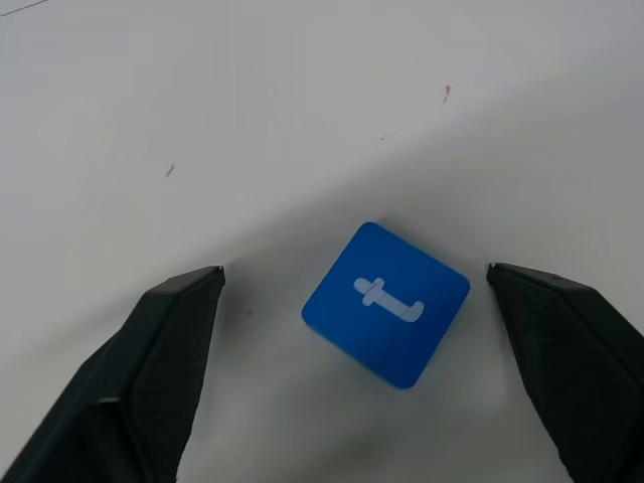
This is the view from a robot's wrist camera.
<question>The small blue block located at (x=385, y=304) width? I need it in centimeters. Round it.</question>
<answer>3 centimeters</answer>
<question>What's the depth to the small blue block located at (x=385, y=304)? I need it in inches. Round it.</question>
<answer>4 inches</answer>
